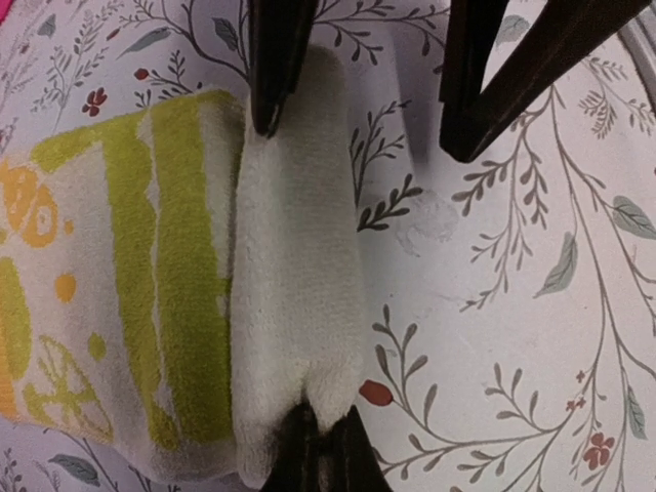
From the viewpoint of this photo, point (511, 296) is 10.5 cm away.
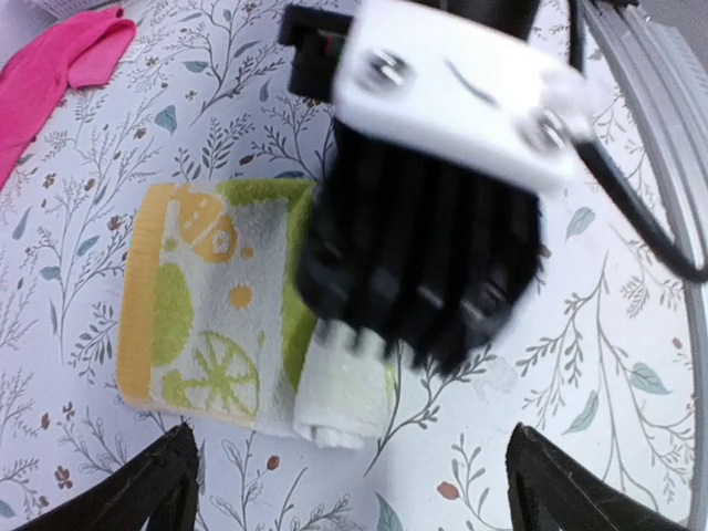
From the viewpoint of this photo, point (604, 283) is 17.7 cm away.
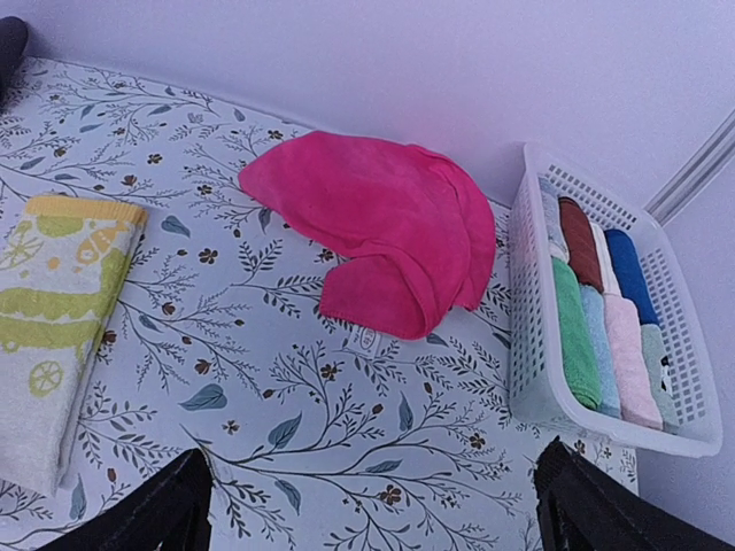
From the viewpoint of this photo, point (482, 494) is 27.3 cm away.
